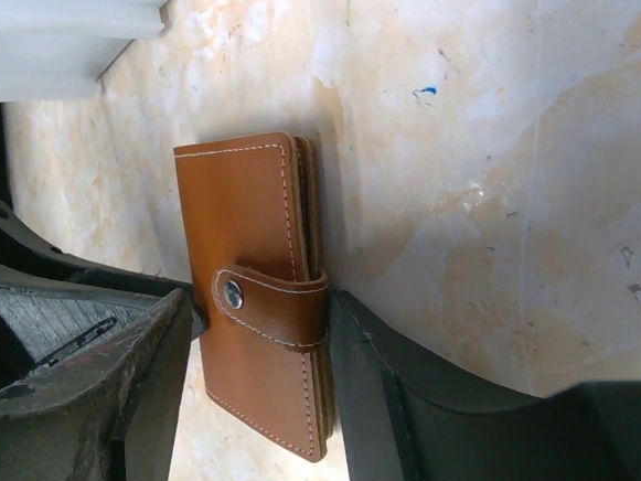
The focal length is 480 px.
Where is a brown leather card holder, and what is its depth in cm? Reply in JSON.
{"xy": [246, 179], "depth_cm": 15.0}
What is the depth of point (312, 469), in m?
0.183
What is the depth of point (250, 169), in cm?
14.8
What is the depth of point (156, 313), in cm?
11.9
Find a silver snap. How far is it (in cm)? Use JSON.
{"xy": [234, 292], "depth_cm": 15.8}
